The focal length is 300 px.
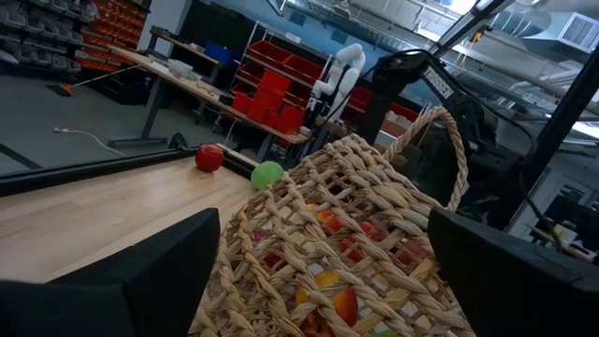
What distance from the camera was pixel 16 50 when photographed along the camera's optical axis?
3.18 metres

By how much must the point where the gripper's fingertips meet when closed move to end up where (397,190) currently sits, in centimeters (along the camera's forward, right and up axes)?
(8.0, 5.0, 0.7)

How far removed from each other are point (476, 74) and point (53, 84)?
18.011 feet

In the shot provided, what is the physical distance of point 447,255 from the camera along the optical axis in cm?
9.5

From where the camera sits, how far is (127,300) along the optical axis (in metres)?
0.06

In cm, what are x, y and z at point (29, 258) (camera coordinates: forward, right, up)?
(28.9, -26.3, -8.4)

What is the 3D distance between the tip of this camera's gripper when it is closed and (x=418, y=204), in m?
0.09

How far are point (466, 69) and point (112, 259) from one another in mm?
5216

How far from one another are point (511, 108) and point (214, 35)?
14.682 ft

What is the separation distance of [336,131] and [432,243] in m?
2.40

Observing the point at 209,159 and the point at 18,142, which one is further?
the point at 18,142

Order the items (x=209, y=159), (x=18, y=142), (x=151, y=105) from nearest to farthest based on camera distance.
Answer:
(x=209, y=159) → (x=18, y=142) → (x=151, y=105)

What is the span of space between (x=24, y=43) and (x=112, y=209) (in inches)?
163.36

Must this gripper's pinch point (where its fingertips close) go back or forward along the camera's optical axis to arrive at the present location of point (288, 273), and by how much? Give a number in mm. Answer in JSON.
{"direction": "forward", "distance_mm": 53}

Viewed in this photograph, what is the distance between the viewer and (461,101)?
1.838ft

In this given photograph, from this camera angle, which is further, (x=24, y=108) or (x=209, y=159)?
(x=24, y=108)

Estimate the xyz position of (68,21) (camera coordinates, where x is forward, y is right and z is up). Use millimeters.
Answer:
(3477, -2706, 1746)

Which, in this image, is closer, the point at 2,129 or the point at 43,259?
the point at 43,259

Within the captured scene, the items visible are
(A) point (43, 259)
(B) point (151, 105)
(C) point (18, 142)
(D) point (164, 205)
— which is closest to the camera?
(A) point (43, 259)

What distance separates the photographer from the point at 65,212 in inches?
14.57

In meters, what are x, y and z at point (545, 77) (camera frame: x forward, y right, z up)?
(3.668, 2.978, 1.155)

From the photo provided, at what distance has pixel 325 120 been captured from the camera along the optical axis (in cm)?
244.4

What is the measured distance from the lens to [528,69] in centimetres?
372.9

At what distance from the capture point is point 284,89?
2.22 meters

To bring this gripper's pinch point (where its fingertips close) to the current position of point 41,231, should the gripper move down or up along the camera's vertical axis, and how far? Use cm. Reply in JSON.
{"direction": "down", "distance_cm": 4.7}

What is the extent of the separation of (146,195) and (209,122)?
11.592 feet

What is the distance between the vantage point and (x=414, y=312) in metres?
0.15
